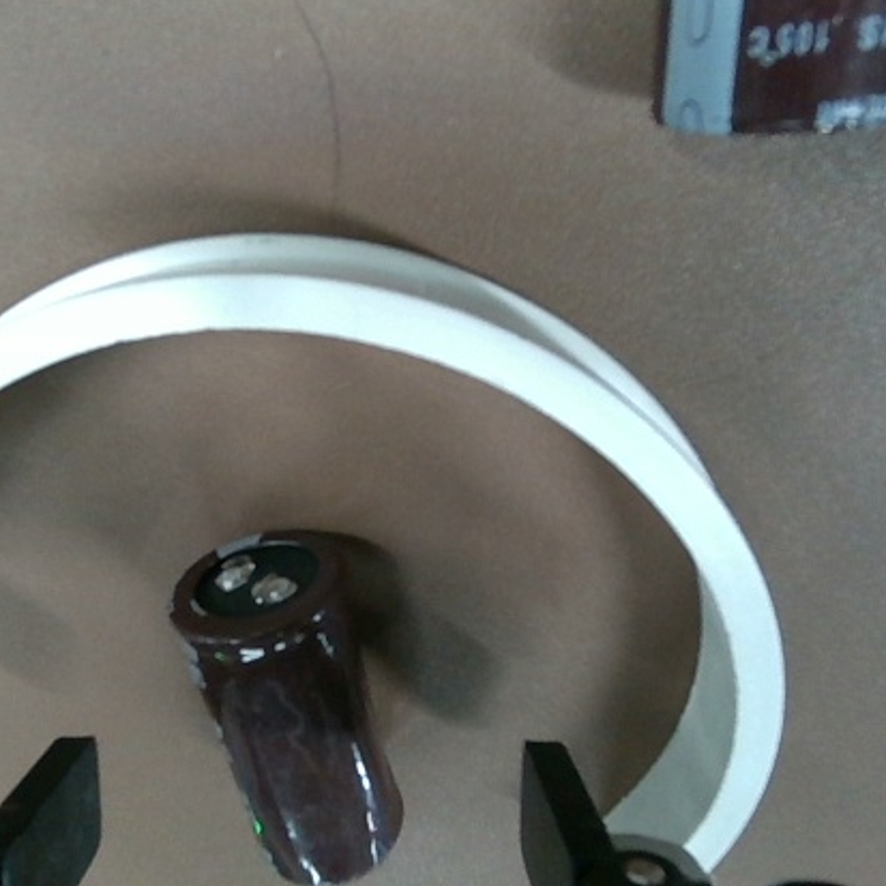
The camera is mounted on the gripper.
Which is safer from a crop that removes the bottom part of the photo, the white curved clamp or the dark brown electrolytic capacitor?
the white curved clamp
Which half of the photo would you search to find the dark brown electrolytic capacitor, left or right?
left
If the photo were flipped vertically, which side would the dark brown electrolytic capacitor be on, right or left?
left
